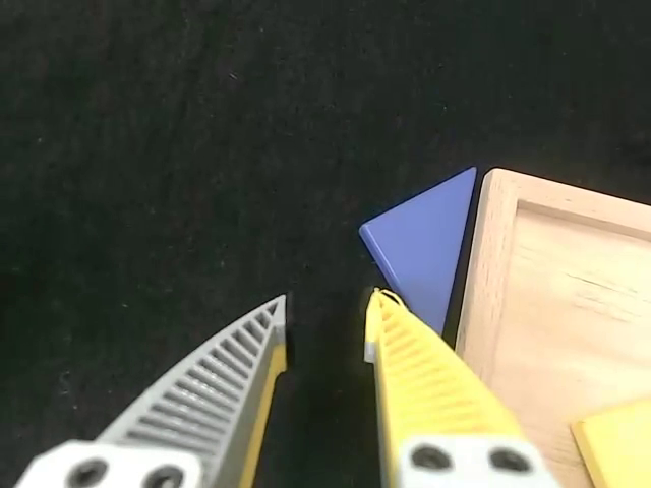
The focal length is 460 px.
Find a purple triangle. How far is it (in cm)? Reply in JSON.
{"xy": [421, 245], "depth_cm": 15.4}
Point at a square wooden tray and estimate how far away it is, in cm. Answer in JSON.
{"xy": [548, 296], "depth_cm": 16.1}
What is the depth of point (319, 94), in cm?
17.1
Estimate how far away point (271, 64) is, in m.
0.172
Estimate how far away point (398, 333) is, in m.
0.121
